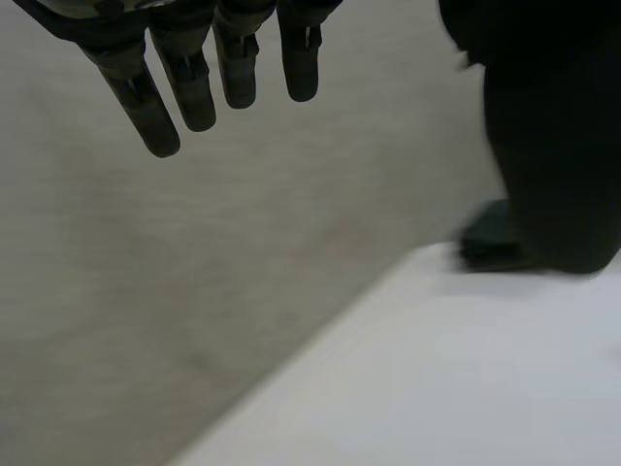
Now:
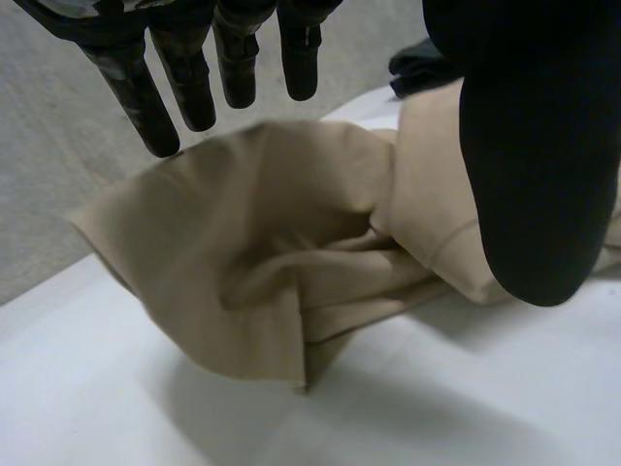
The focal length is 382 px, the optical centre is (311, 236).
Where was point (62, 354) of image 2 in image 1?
out of view
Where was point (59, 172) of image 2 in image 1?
[176, 370]
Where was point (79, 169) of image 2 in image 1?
[192, 364]
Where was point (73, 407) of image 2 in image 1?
out of view
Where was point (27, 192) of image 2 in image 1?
[150, 394]
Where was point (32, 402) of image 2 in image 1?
out of view
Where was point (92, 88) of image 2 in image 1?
[205, 289]
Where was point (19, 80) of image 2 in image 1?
[151, 293]
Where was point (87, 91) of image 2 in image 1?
[201, 292]
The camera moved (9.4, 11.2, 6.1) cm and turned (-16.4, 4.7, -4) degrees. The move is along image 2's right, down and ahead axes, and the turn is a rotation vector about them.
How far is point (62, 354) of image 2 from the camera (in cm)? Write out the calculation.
Same point in image 1: out of view, so can't triangulate
Depth by eye ~ 30.4 cm
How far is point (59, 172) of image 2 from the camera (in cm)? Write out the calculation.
Same point in image 1: (176, 370)
Lens distortion: small
With the camera's turn undone = (176, 370) rotated by (16.4, -4.7, 4) degrees = (143, 248)
Parallax in x = 143 - 59 = 84 px
Pixels from centre = 143 - 311 = -168 px
Depth = (focal length * move right - pixels from centre * move ahead) / parallax = (382 * 9.4 - (-168) * 6.1) / 84 = (3590.8 - (-1024.8)) / 84 = 4615.6 / 84 = 54.9 cm
